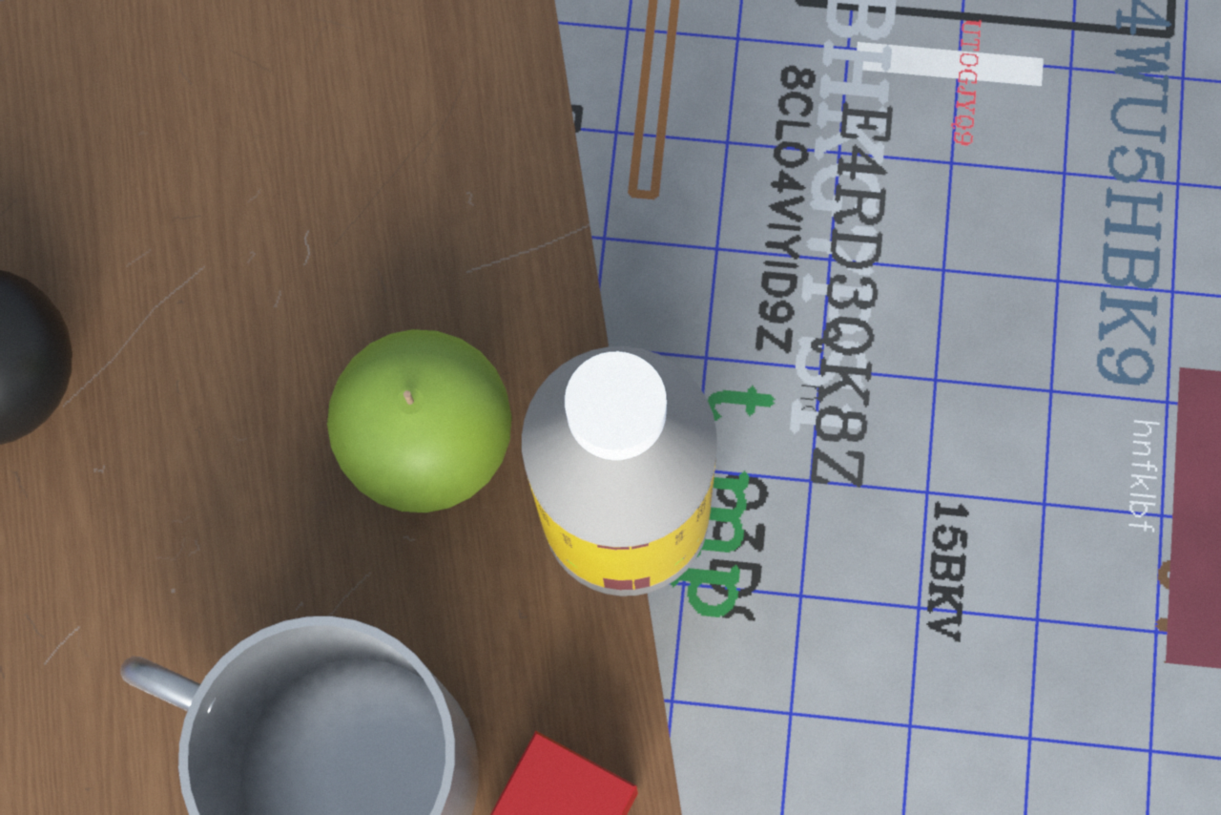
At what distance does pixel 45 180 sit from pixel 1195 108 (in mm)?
452

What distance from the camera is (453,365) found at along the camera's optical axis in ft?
2.54

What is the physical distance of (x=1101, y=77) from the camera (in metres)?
0.85

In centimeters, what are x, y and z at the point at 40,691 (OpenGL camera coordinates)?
(-21.2, -10.5, -80.6)

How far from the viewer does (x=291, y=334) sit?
83.6 cm

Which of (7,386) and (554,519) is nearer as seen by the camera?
(554,519)

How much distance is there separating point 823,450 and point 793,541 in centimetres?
3.7

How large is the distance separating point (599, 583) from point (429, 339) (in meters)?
0.11

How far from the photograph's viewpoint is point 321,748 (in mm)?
795

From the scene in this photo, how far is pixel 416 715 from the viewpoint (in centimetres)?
79.7

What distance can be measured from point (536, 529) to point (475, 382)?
72 millimetres

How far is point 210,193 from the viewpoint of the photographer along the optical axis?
850 millimetres

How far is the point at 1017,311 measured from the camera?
0.83 metres

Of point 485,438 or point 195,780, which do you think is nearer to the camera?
point 195,780

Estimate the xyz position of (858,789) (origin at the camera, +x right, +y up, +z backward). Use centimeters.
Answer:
(9.0, -13.9, -79.1)

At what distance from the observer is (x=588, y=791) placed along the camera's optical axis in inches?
29.39

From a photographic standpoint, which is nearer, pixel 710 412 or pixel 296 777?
pixel 710 412

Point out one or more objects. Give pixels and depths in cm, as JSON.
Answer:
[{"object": "bottle", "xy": [621, 468], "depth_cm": 66.2}]
